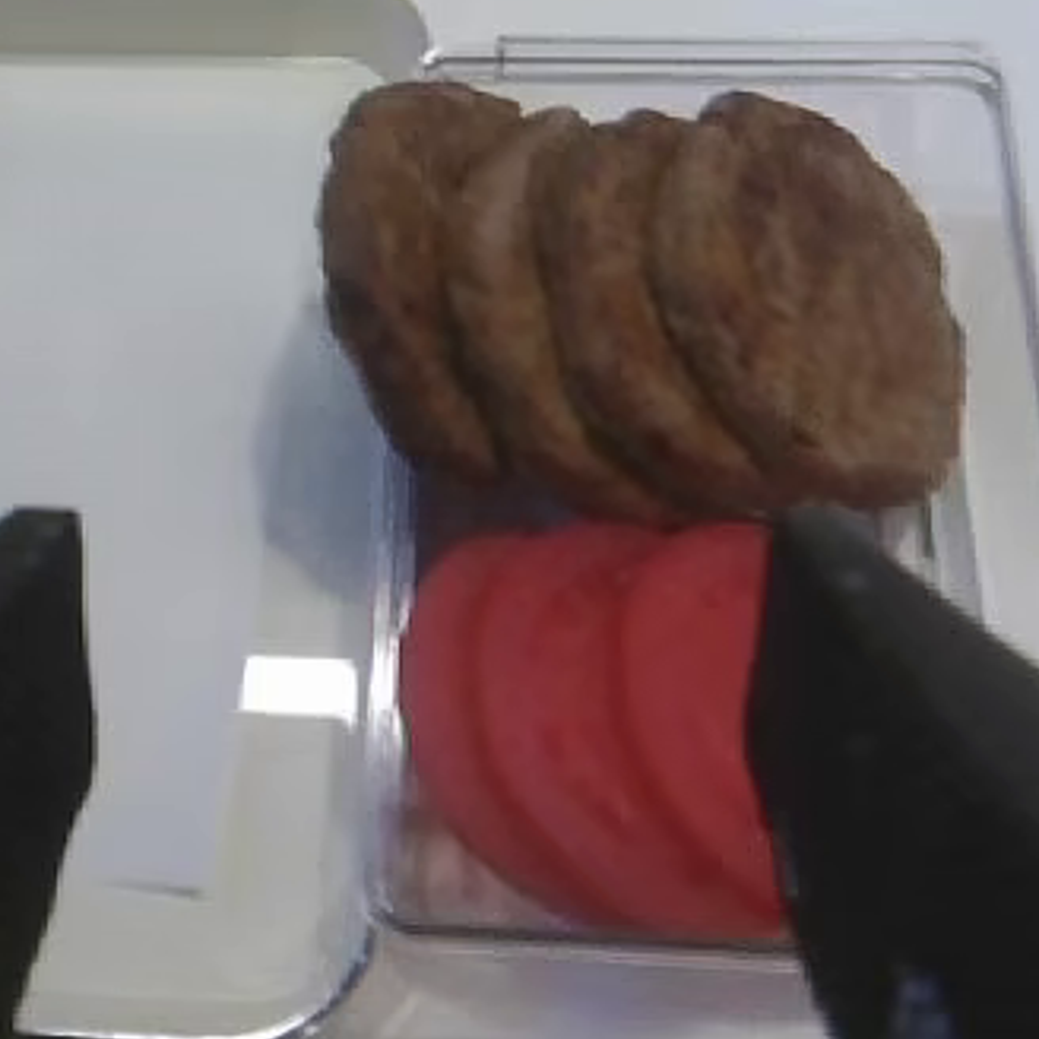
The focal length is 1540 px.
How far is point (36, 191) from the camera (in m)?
0.403
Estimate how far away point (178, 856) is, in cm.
32.1
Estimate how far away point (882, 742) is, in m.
0.094
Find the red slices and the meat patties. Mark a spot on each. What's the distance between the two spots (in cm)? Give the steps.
Red slices: at (590, 707), depth ≈ 28.9 cm
Meat patties: at (669, 299), depth ≈ 31.2 cm
Gap in the image plane ≈ 7.9 cm
Depth gap = 31.2 - 28.9 = 2.3 cm
Distance = sqrt(gap in the image plane^2 + depth gap^2) = sqrt(7.9^2 + 2.3^2) = 8.2 cm
